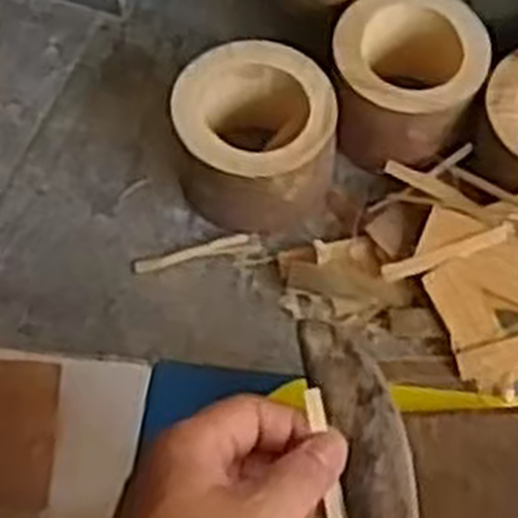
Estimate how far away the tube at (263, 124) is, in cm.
66.7
